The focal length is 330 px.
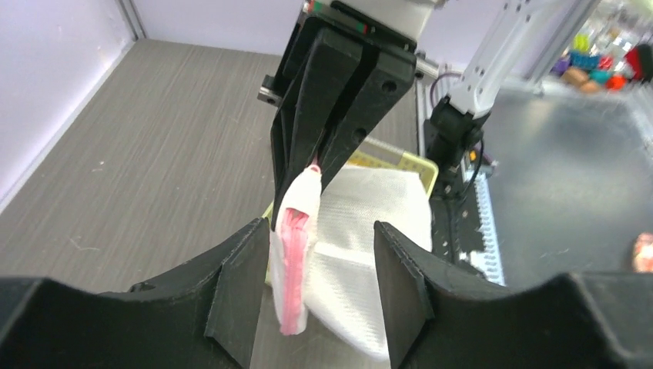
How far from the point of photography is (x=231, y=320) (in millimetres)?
90

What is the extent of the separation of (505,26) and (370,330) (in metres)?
0.44

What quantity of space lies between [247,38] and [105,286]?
635 mm

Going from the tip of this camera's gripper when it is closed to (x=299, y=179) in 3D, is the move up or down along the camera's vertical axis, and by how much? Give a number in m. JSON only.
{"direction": "up", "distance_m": 0.022}

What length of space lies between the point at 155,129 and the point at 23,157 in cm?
23.0

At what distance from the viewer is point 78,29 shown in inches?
27.07

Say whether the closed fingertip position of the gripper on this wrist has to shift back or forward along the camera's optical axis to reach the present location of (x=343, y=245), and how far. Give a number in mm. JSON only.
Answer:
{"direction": "forward", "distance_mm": 82}

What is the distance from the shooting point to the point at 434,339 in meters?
0.07

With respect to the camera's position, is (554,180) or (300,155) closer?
(300,155)

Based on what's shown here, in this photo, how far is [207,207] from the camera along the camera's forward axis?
1.907 feet

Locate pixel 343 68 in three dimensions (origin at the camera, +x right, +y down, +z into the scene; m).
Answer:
(0.008, -0.058, 0.163)

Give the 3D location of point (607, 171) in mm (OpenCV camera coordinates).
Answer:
(584, -32, 682)

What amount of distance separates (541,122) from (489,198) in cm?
28.1

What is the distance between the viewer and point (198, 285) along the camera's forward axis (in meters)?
0.07

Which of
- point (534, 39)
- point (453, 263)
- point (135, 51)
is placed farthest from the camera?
point (135, 51)

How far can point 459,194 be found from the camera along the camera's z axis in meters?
0.61

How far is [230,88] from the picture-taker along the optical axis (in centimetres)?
75.7

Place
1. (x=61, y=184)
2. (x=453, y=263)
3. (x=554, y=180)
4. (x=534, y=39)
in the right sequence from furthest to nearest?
(x=554, y=180) → (x=61, y=184) → (x=453, y=263) → (x=534, y=39)

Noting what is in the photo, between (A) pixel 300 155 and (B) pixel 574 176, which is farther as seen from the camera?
(B) pixel 574 176

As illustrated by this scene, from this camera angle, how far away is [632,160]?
702mm

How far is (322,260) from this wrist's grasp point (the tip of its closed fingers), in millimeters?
85

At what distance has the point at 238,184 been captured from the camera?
0.61 meters

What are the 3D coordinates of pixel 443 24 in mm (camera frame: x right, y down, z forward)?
(272, -376, 767)

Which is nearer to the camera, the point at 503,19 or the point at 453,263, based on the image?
the point at 503,19

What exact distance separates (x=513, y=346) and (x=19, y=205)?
2.468 ft

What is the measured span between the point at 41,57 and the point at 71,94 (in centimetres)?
9.0

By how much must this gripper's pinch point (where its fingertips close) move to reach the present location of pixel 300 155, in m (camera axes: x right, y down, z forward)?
(-0.013, -0.036, 0.047)
